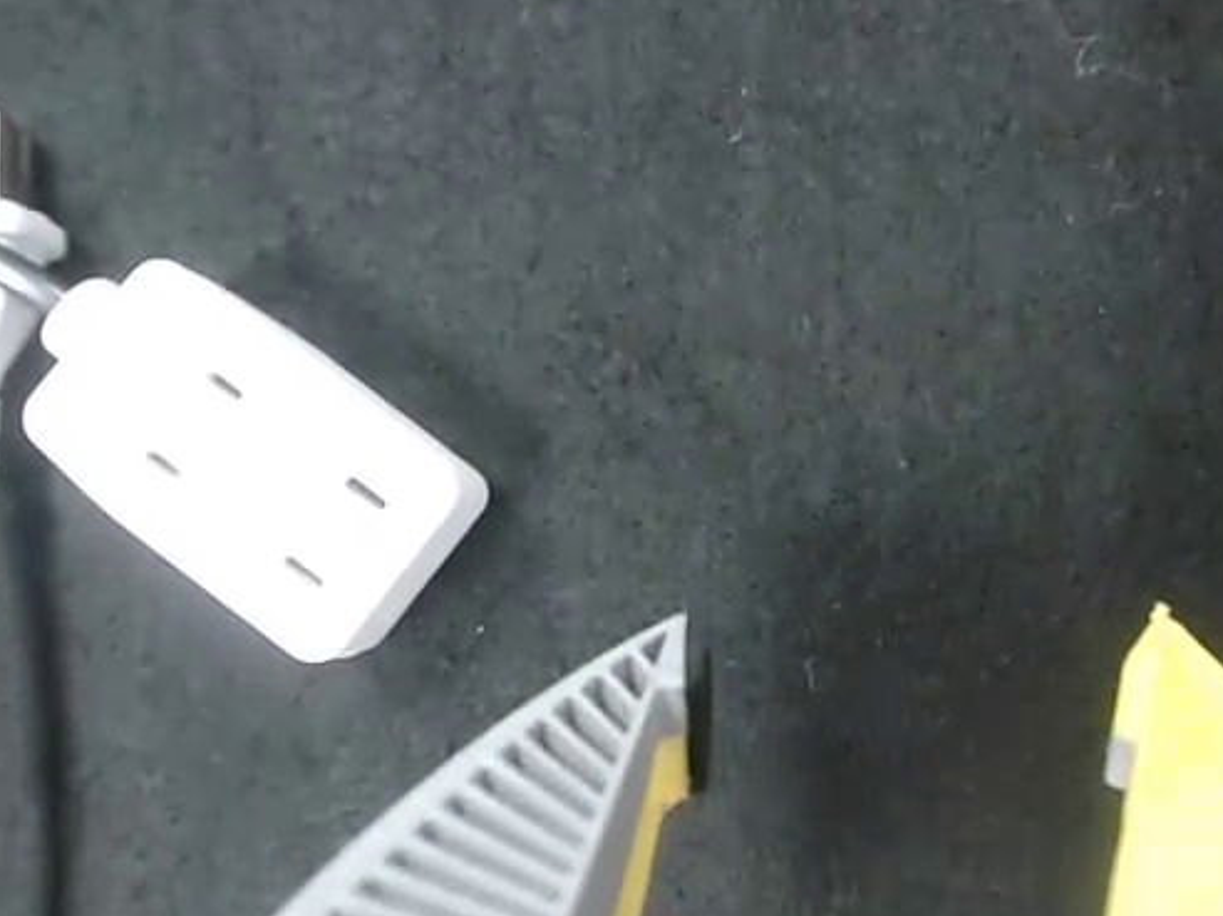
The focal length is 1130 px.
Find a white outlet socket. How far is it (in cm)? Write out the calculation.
Position in the image: (249, 492)
Endpoints: (52, 309), (420, 591)
Apparent size = sqrt((420 - 52)^2 + (591 - 309)^2) = 464 px
Real size ≈ 6.0 cm
Distance = focal length * real size / apparent size = 1130 * 6.0 / 464 = 14.6 cm
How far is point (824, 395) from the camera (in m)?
0.159
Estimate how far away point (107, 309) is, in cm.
14.3
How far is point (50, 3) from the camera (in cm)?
16.5
